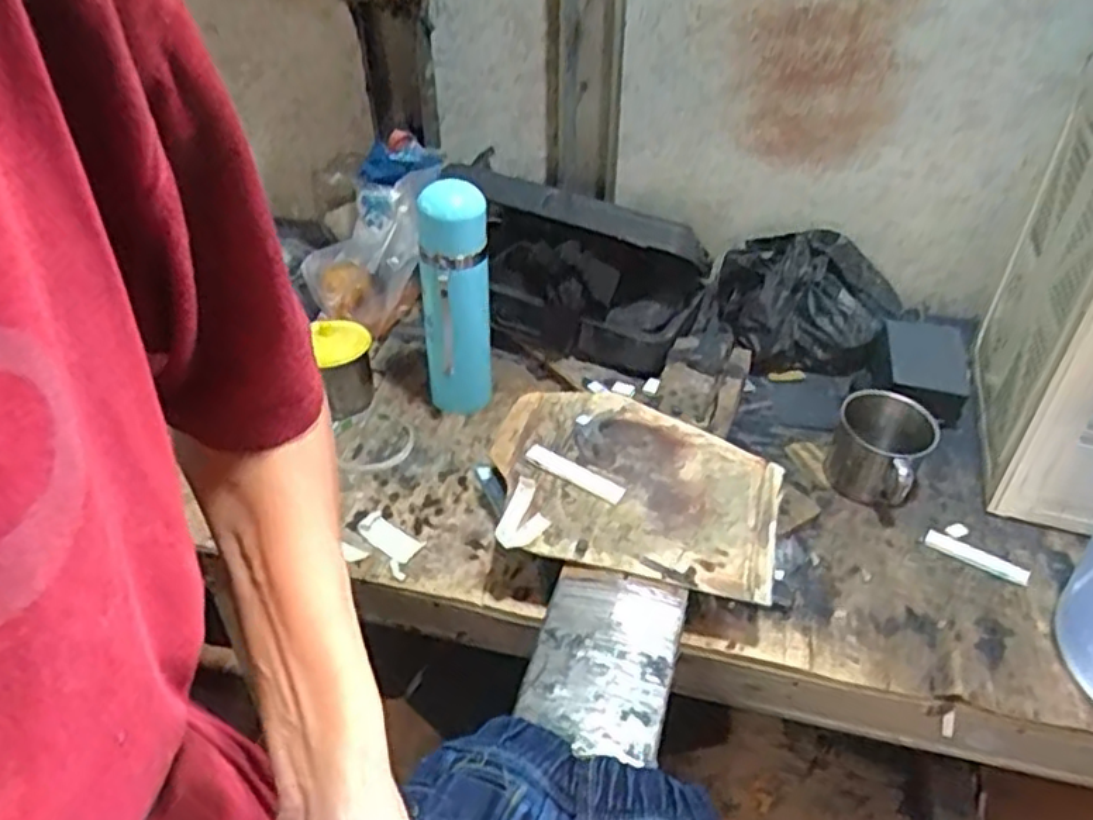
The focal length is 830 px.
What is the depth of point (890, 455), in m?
0.73
